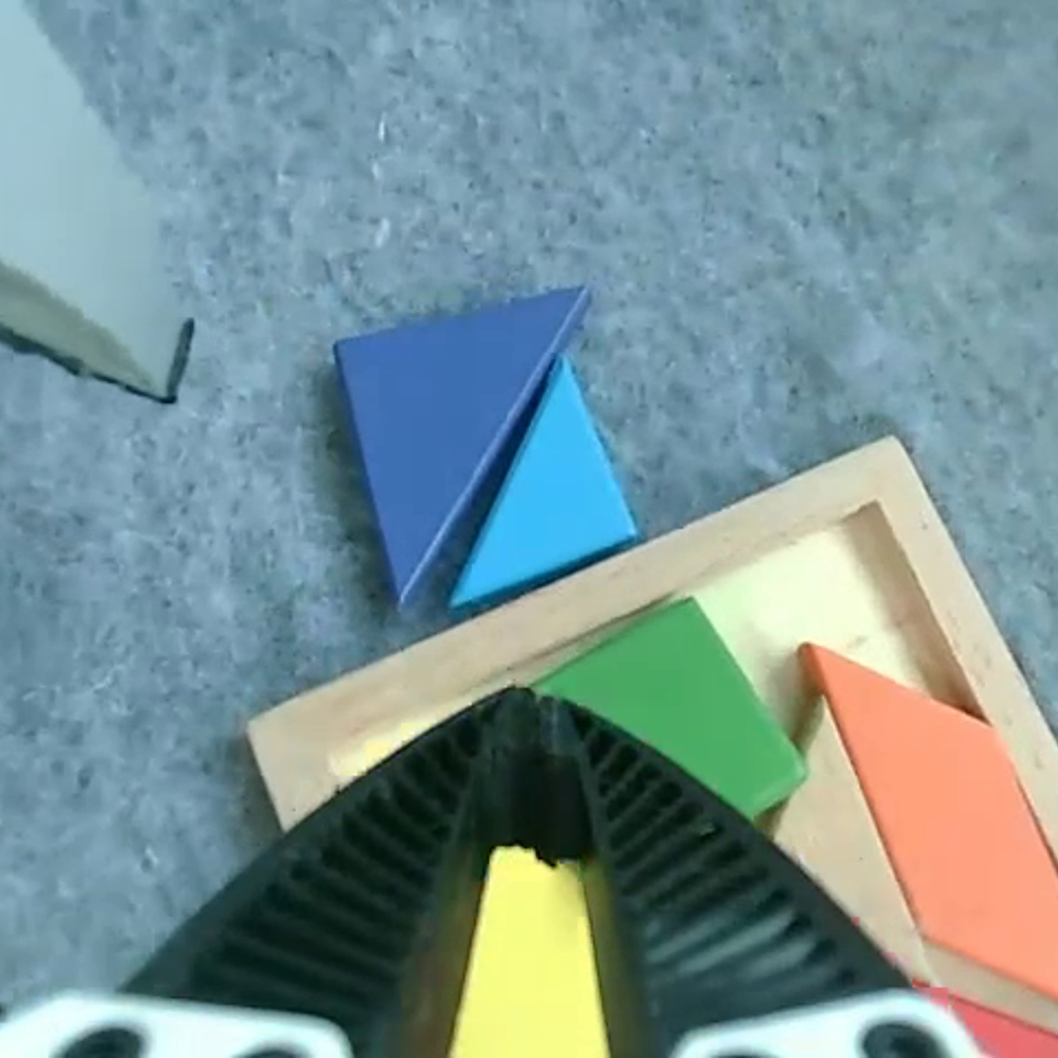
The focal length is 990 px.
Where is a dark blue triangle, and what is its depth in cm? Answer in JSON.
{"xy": [437, 391], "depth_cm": 16.9}
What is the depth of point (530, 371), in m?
0.171
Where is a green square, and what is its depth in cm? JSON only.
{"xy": [668, 682], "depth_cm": 16.0}
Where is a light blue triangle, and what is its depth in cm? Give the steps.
Location: (560, 512)
Endpoints: (506, 480), (632, 537)
Size in pixels = √((632 - 506)² + (537 - 480)²) = 138 px
Real size ≈ 2.3 cm
Distance = focal length · real size / size in pixels = 990 · 2.3 / 138 = 16.5 cm
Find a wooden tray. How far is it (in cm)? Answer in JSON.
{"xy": [838, 560], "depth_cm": 17.5}
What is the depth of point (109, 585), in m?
0.167
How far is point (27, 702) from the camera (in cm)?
16.1
